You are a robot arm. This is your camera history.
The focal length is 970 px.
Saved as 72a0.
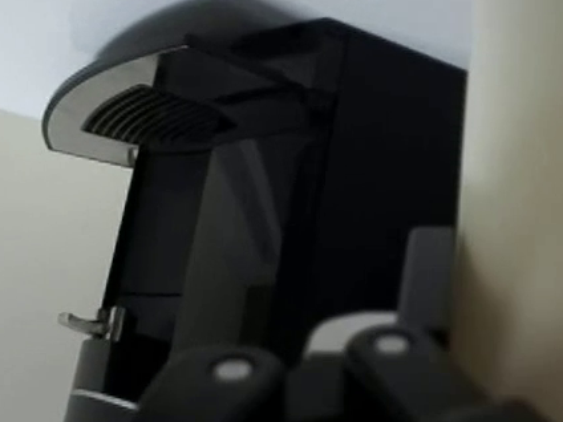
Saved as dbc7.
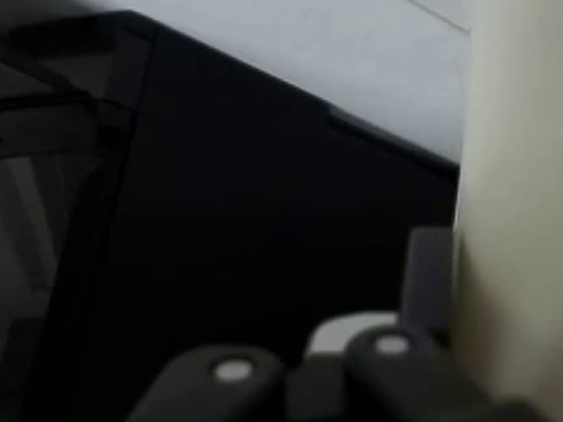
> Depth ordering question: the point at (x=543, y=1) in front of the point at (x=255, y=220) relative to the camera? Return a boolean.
True
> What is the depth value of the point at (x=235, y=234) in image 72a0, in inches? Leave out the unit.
21
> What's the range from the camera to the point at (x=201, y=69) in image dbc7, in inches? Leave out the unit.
17
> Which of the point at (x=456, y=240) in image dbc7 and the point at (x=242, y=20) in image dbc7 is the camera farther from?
point at (x=242, y=20) in image dbc7
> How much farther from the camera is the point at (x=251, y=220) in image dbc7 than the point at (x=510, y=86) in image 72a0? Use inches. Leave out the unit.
12
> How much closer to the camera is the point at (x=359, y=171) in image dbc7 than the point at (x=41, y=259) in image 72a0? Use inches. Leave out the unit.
25
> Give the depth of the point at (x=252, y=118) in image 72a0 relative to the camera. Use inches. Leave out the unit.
22
